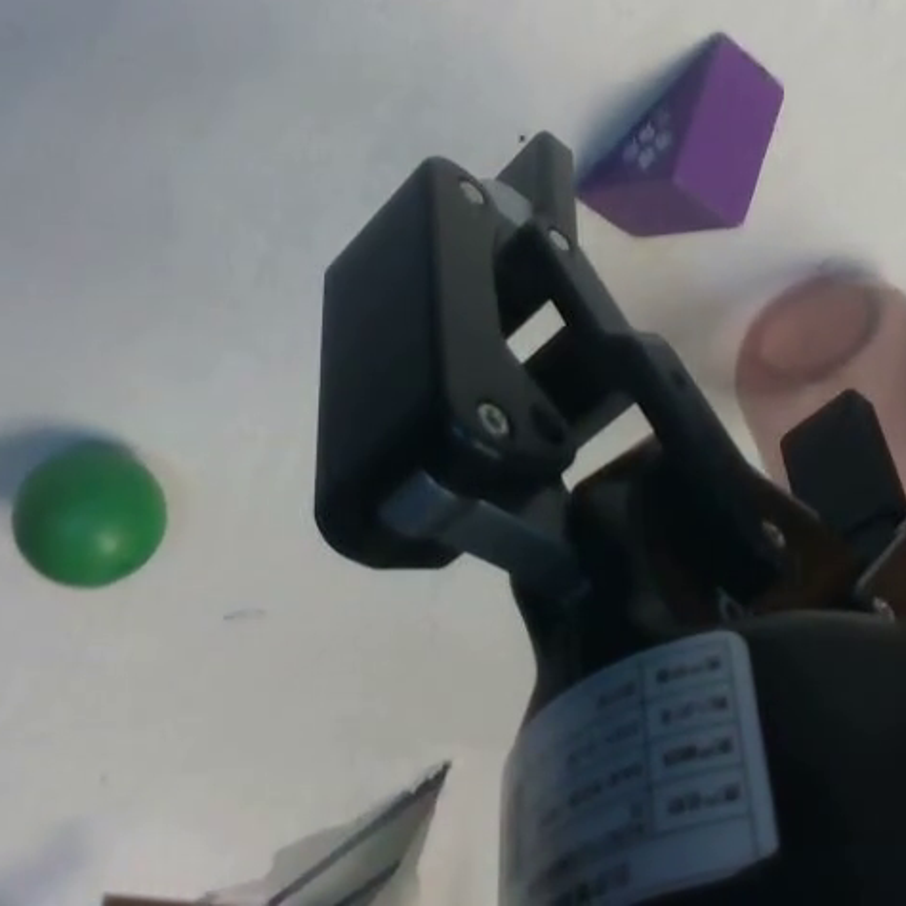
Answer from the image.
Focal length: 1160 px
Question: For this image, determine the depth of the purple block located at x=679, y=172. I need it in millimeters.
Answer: 302 mm

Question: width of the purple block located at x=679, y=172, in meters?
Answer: 0.037 m

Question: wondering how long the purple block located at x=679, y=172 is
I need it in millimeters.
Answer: 58 mm

